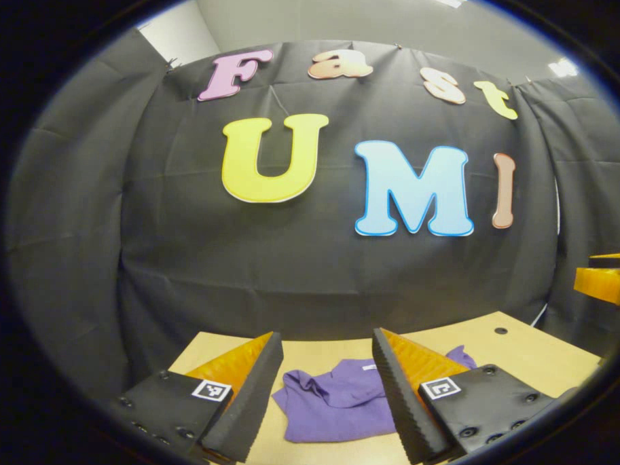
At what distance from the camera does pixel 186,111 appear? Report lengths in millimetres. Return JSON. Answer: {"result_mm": 714}
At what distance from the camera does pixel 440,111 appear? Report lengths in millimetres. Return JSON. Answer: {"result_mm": 604}
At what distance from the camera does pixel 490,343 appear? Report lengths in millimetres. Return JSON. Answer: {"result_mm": 433}
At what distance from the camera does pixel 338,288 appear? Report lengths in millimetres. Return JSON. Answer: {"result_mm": 634}
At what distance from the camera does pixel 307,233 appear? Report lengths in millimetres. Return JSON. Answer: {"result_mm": 640}
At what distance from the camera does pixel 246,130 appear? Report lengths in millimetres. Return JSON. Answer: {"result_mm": 676}
